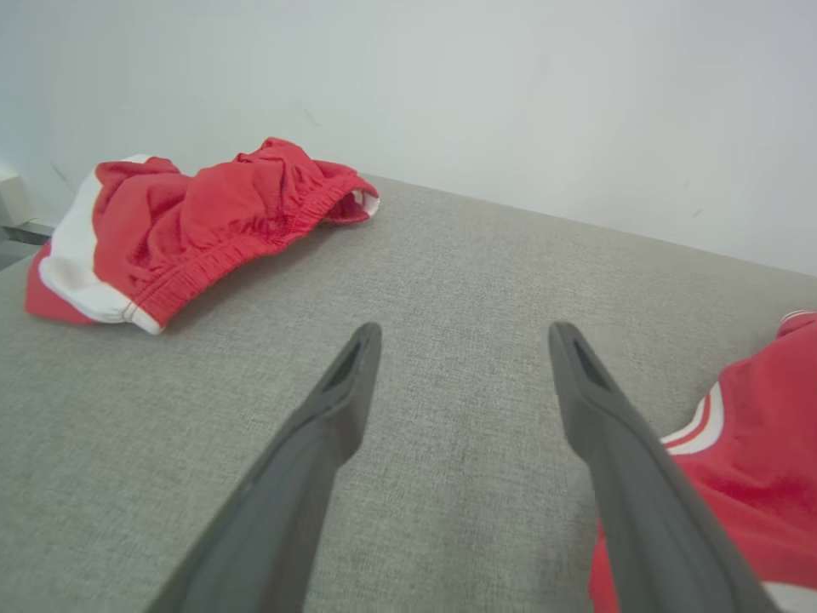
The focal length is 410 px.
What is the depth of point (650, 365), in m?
0.25
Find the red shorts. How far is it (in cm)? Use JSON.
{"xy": [196, 220], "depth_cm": 23.4}
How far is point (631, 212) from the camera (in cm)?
60.1
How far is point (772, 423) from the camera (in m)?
0.18
